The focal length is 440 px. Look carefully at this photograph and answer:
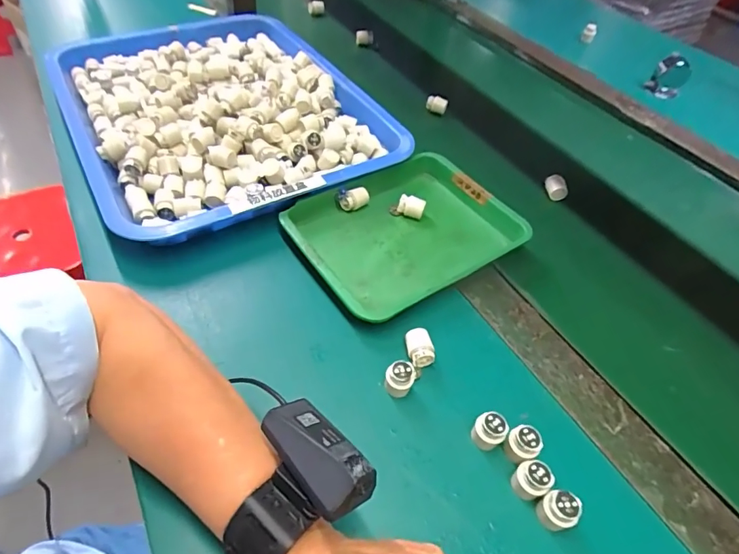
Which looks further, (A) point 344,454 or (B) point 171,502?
(B) point 171,502

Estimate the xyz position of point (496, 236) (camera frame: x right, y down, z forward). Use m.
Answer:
(0.127, -0.041, 0.456)

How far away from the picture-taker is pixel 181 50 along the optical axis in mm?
625

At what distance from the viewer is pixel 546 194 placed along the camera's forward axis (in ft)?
1.84

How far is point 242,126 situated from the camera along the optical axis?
0.49 metres

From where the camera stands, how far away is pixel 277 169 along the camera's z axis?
0.46 meters

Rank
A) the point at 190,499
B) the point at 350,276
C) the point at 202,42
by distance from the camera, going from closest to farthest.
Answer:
the point at 190,499 < the point at 350,276 < the point at 202,42

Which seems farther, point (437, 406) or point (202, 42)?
point (202, 42)

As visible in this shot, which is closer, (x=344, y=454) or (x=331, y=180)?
(x=344, y=454)

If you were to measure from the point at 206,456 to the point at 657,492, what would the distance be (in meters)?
0.31

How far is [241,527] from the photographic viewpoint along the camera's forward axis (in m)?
0.23

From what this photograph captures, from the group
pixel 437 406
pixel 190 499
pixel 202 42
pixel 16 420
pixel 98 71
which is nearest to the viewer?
pixel 16 420

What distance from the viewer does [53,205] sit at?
872 millimetres

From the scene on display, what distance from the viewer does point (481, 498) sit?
312mm

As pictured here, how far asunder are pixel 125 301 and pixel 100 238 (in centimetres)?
25.4

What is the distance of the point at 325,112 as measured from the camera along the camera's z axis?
0.57m

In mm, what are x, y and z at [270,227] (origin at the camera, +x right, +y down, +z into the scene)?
(-104, -52, 459)

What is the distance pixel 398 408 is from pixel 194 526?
160 millimetres

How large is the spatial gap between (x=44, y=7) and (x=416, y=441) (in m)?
1.07

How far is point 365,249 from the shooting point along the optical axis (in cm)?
44.3

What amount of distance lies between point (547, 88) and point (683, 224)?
32.4 cm

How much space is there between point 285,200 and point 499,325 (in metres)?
0.24

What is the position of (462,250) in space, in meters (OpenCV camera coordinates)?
(0.093, -0.027, 0.454)
